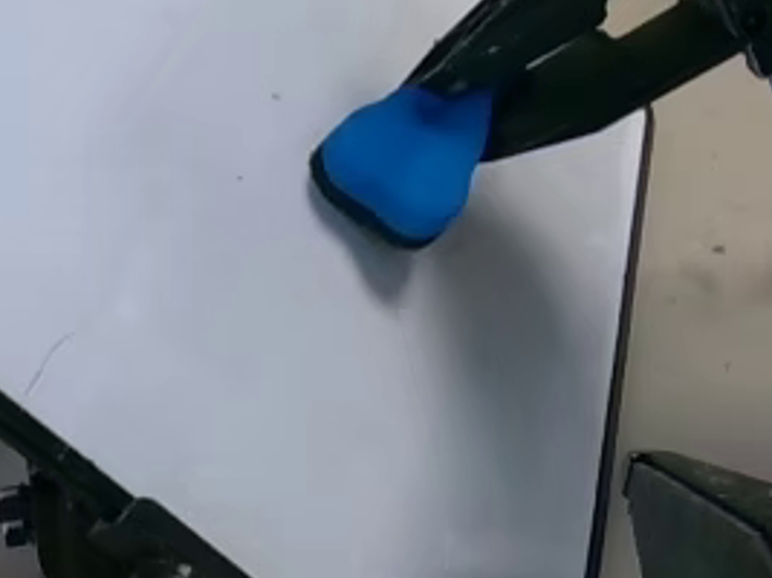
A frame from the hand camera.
Q1. How wide is the blue eraser, for grasping purposes?
A1. around 1.3 inches

Q2. Depth estimate for the whiteboard, please.
A2. around 8.3 inches

